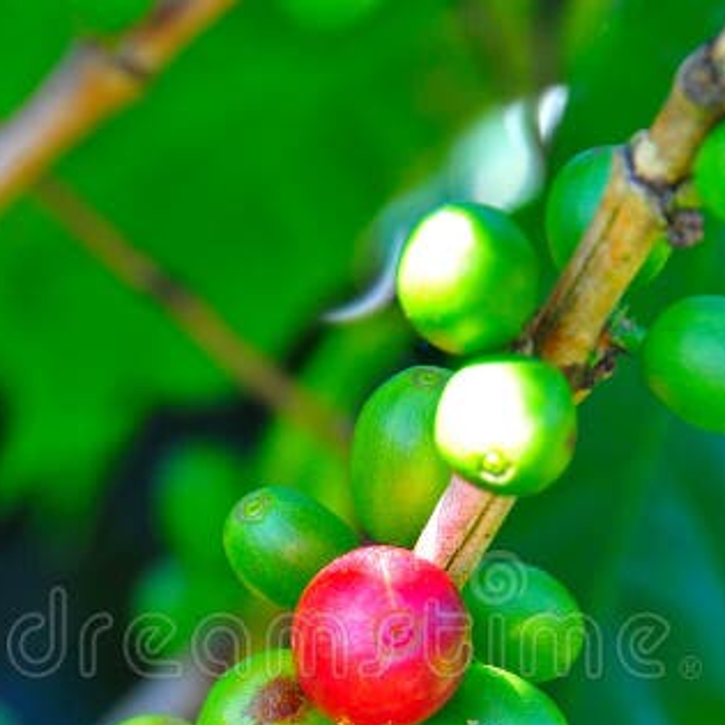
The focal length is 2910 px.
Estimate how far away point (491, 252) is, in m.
0.225
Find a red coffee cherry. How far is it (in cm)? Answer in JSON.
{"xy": [380, 638], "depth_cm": 21.2}
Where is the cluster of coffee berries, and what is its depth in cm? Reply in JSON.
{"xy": [401, 479], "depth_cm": 22.9}
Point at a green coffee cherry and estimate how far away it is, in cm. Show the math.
Position in the image: (399, 456)
Endpoints: (387, 542), (413, 367)
Apparent span = √((413 - 387)² + (542 - 367)²) = 177 px
Actual span ≈ 1.4 cm
Depth = focal length · actual span / apparent span = 2910 · 1.4 / 177 = 23.0 cm
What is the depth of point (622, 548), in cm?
33.2
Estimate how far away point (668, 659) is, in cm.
33.4
